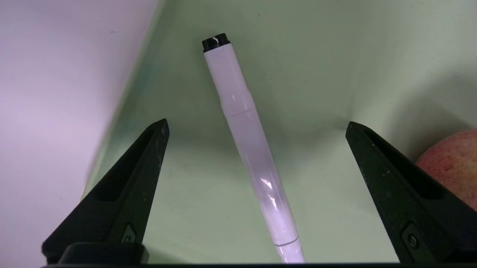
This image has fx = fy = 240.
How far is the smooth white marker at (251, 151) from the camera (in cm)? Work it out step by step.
True size ≈ 1.6 cm
Edges: (240, 156), (268, 145)
Size in pixels = √((268 - 240)² + (156 - 145)²) = 30 px
Depth = focal length × true size / size in pixels = 240 × 1.6 / 30 = 12.8 cm
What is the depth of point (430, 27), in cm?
11.5
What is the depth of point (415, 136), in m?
0.132
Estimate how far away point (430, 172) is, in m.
0.111
